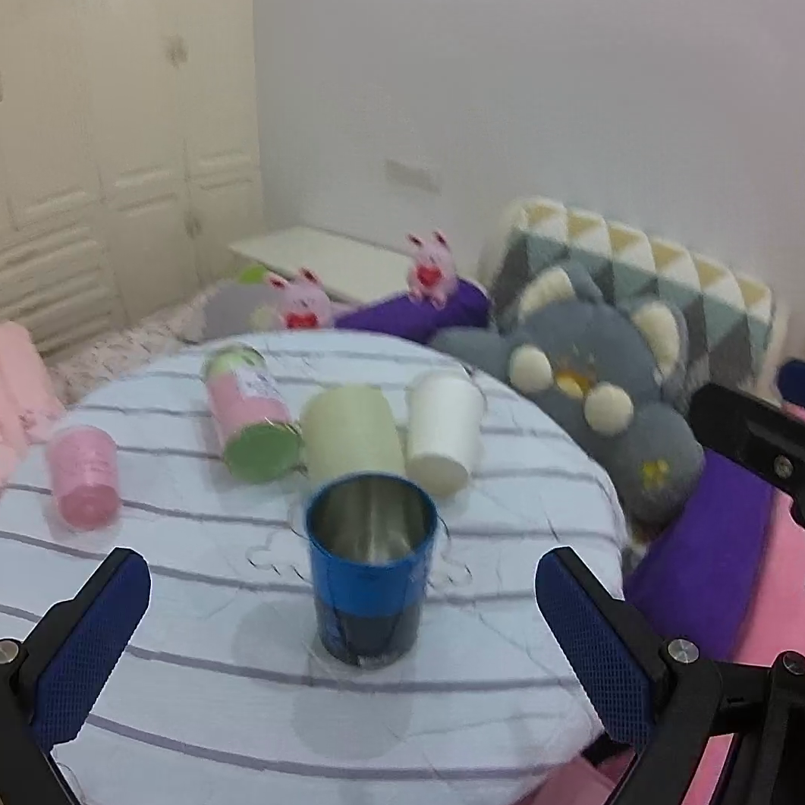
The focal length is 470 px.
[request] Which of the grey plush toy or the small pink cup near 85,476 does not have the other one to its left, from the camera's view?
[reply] the small pink cup
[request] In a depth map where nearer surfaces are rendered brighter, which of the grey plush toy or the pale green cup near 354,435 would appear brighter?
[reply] the pale green cup
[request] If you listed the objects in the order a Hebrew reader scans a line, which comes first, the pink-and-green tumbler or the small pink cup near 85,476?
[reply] the pink-and-green tumbler
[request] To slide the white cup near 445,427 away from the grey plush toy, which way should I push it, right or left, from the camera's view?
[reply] left
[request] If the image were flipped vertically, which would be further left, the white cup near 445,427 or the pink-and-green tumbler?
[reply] the pink-and-green tumbler
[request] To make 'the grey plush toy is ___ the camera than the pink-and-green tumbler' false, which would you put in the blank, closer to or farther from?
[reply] closer to
